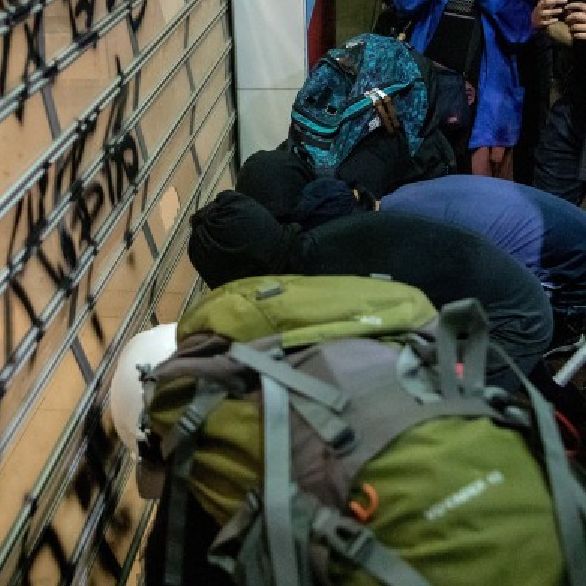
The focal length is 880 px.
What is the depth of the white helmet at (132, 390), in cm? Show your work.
Edges: (176, 322), (132, 455)
Actual size: about 39.4 cm
Apparent size = sqrt((176 - 132)^2 + (455 - 322)^2) = 140 px
Depth = focal length * actual size / apparent size = 880 * 39.4 / 140 = 247.7 cm
